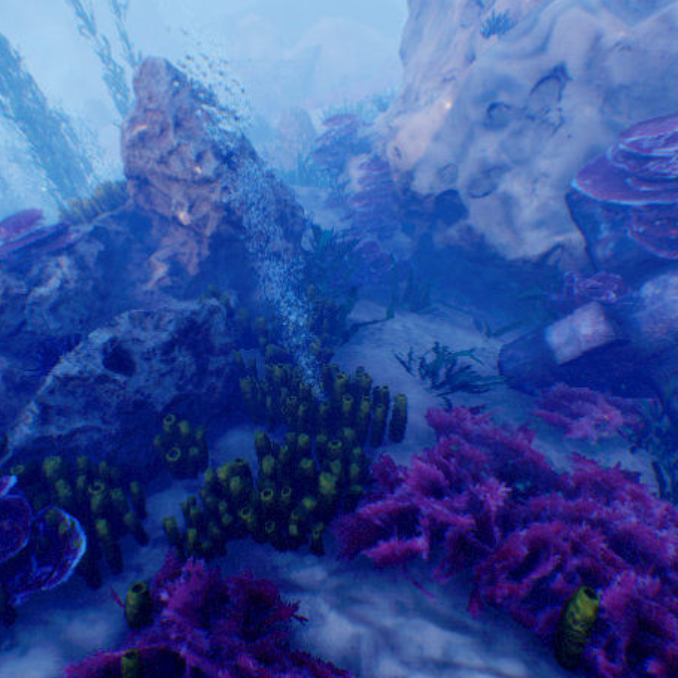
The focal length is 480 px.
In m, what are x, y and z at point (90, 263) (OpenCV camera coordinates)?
(-4.10, -1.24, 7.46)

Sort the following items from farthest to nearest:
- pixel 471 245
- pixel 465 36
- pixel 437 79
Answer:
pixel 437 79
pixel 465 36
pixel 471 245

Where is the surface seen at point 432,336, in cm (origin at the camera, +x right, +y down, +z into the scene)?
(163, -4, 879)

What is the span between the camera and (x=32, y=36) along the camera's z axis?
58.9 meters

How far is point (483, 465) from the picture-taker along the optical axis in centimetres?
453

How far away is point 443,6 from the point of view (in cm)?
1250

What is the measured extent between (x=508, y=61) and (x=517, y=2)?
308 centimetres

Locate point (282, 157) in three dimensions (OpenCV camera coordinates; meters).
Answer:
(-2.38, -7.27, 19.28)

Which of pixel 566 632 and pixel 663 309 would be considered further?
pixel 663 309

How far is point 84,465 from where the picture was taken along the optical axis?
14.0 feet

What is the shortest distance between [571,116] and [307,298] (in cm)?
514

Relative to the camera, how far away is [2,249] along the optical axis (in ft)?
22.1

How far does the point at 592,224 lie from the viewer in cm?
755

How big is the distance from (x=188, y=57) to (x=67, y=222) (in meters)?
43.2

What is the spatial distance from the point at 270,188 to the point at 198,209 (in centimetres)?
139

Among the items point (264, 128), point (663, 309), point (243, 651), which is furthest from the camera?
point (264, 128)

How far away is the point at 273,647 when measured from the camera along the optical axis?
2.94 m

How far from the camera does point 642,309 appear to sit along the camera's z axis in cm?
646

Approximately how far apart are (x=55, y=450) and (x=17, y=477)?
0.77 metres

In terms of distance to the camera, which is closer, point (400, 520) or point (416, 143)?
point (400, 520)

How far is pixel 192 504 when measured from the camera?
4.17 metres

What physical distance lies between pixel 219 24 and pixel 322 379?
46.1 m
